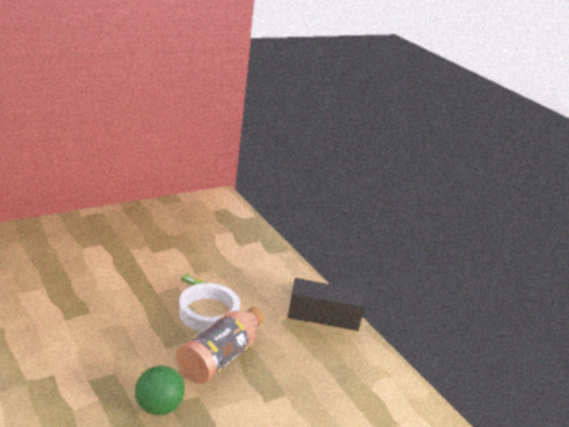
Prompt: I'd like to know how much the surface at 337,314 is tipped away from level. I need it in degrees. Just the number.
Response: 90

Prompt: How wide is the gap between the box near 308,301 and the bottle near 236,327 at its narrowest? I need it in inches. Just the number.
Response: 2.3

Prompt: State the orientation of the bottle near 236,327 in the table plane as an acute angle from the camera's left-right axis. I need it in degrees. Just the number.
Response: 55

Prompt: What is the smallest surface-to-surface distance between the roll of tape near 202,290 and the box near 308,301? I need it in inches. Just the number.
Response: 3.1

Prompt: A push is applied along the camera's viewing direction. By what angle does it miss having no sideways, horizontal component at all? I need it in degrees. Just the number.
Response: 60

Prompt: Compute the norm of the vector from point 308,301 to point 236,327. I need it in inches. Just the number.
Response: 5.9

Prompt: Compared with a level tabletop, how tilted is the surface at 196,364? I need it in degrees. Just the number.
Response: 90

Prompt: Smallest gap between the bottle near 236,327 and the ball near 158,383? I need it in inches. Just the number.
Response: 1.3

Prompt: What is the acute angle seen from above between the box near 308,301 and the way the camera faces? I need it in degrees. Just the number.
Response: 87

